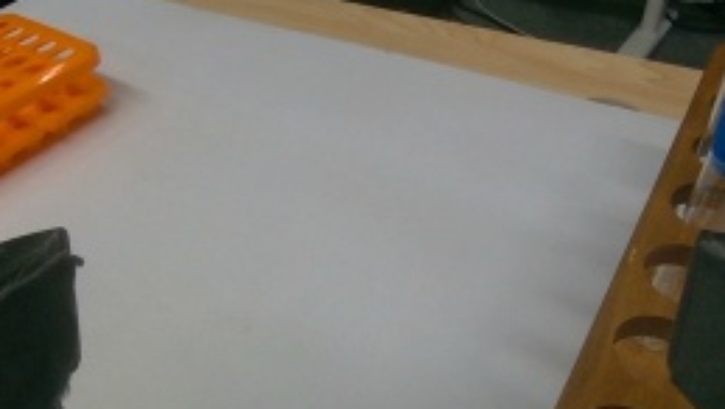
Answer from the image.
Please compare the wooden rack at (642, 373) and pixel (312, 208) and say which is nearer to the camera. The wooden rack at (642, 373)
Checking: how far is pixel (407, 399) from my camera right now? Approximately 24.2 cm
In this image, which is closer: pixel (351, 225) or pixel (463, 373)? Pixel (463, 373)
Which of these is closer to the viewer: pixel (202, 385) or pixel (519, 189)? Pixel (202, 385)
Tell me how far into the scene pixel (491, 385) sits, measured from the camera. Approximately 24.5 cm
how far is it the wooden rack at (642, 373) to pixel (202, 385) Approximately 17.1 cm
how far is pixel (407, 399) from pixel (519, 189) in real life Approximately 13.9 cm
